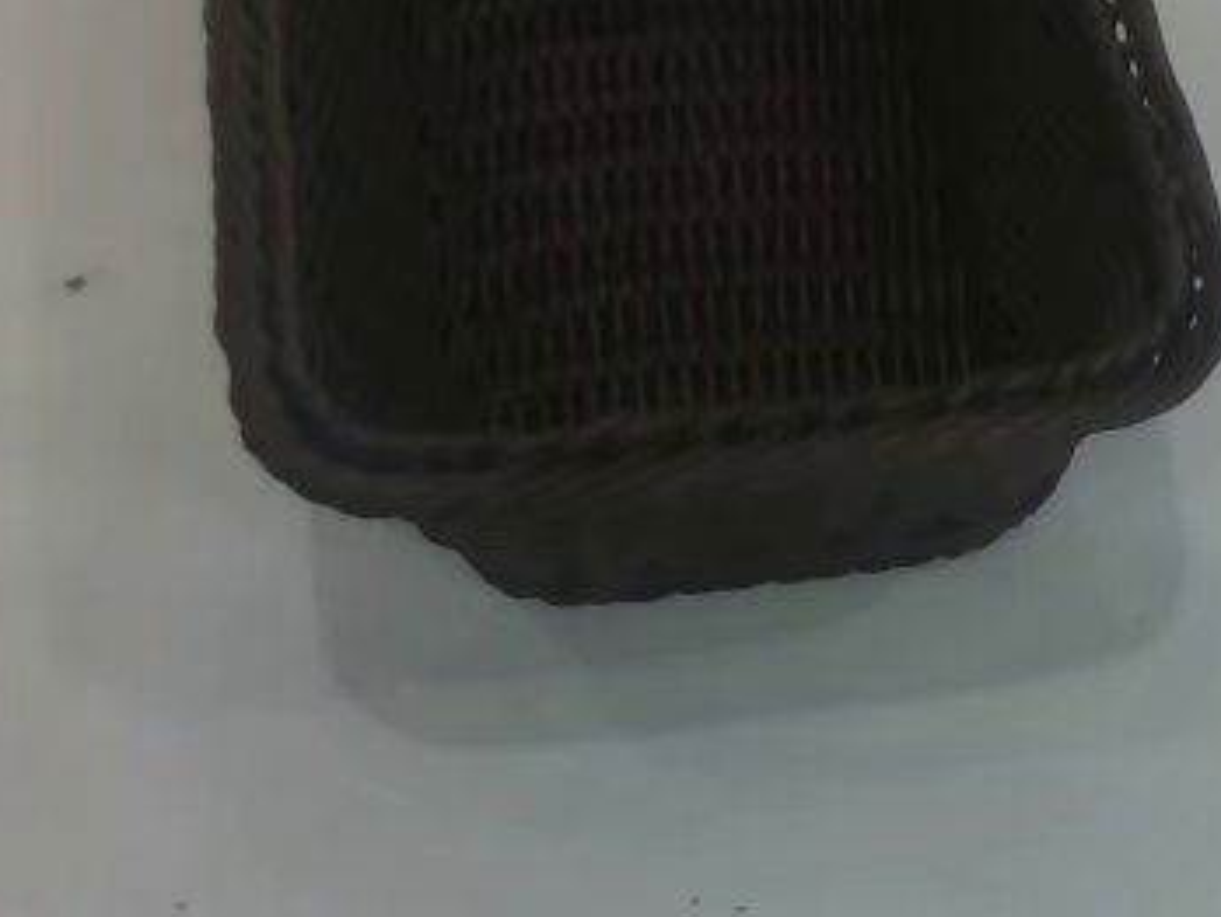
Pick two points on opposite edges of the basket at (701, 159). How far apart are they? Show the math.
Actual size: about 19.3 cm
Edge pixels: (215, 187), (1212, 187)
Apparent size = 1212 - 215 = 997 px
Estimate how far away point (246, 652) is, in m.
0.482
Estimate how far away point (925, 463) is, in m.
0.411
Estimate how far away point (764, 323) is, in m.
0.524
